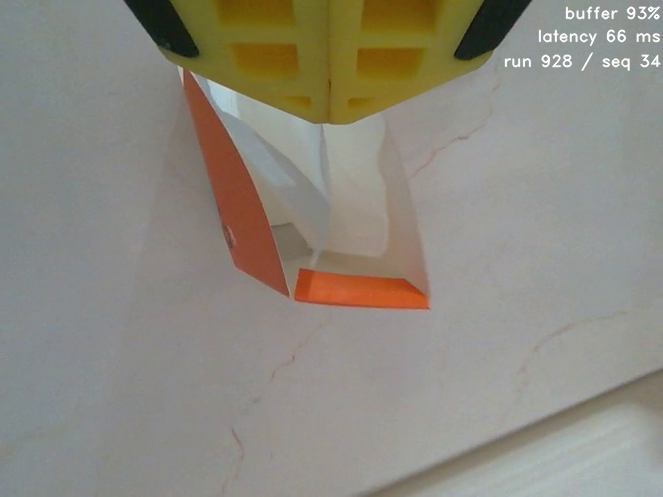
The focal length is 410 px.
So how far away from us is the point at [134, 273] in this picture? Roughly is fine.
Around 25 centimetres.
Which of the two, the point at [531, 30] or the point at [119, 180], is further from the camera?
The point at [531, 30].
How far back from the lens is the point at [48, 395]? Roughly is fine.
Around 25 centimetres.
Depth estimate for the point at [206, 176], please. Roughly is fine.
Around 25 centimetres.
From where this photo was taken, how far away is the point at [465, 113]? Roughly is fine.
Around 27 centimetres.
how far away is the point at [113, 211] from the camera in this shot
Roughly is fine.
Around 24 centimetres.
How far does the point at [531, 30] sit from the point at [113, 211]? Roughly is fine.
Around 30 centimetres.
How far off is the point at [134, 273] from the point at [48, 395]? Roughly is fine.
Around 9 centimetres.
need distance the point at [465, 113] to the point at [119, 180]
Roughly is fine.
Around 22 centimetres.
